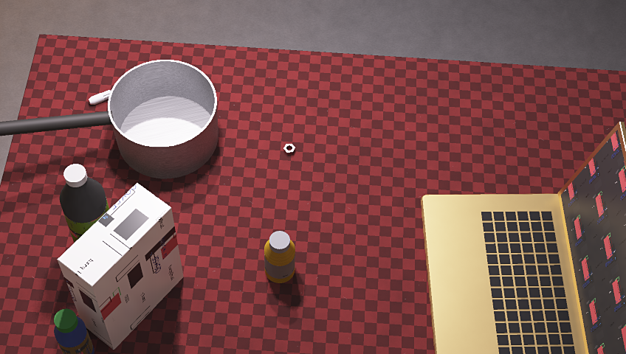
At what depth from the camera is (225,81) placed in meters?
1.78

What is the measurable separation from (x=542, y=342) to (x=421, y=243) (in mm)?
237

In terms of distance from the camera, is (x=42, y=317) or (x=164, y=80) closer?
(x=42, y=317)

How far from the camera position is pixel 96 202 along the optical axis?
1.47 metres

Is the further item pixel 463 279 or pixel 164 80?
pixel 164 80

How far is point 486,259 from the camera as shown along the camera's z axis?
159.1cm

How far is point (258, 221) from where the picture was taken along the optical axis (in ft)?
5.35

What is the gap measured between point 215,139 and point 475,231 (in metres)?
0.44

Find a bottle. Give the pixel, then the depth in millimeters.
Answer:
[279,257], 1514 millimeters

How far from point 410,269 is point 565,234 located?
249 mm

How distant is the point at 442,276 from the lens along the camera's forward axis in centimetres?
157.4

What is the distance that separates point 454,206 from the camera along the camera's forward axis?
1641 millimetres

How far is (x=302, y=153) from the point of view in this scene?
1.70m

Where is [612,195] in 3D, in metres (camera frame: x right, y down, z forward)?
(0.428, 0.027, 1.488)

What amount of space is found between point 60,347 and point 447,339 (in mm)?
554

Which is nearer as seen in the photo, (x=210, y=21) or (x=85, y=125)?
(x=85, y=125)

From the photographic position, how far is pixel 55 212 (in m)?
1.63

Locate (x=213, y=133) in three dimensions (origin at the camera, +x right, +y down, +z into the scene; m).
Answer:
(-0.158, -0.070, 1.657)
